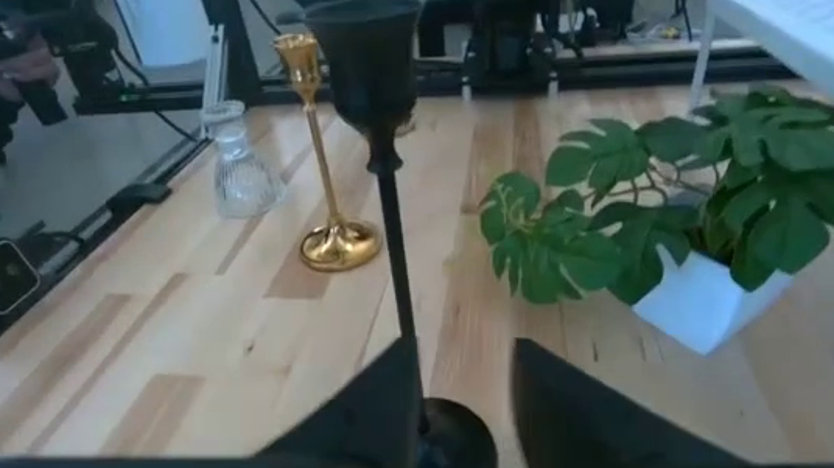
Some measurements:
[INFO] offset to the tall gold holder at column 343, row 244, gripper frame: Left: 7.1 centimeters / down: 6.2 centimeters / forward: 27.9 centimeters.
